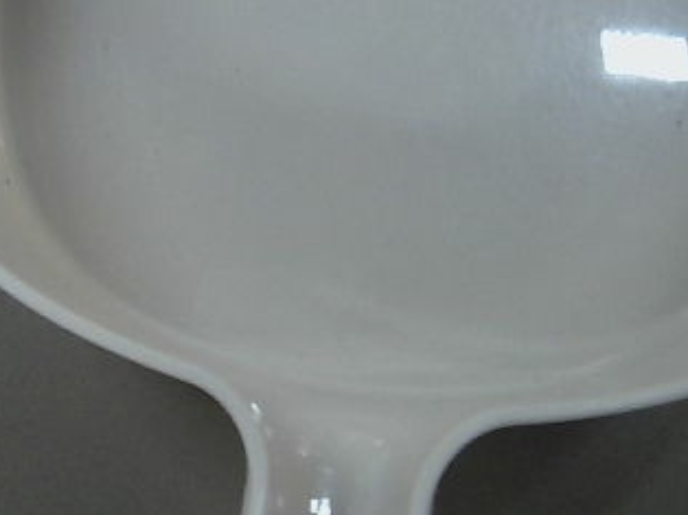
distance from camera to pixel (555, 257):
243mm.
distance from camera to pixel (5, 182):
240mm.
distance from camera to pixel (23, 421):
231mm.
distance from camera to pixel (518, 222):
245mm.
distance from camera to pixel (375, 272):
241mm.
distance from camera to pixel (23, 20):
255mm.
